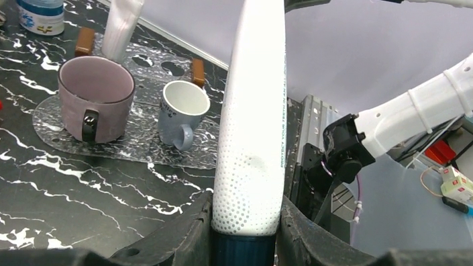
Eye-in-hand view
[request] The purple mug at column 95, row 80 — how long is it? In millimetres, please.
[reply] Roughly 116 millimetres
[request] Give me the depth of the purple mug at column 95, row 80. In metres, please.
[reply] Roughly 0.399 metres
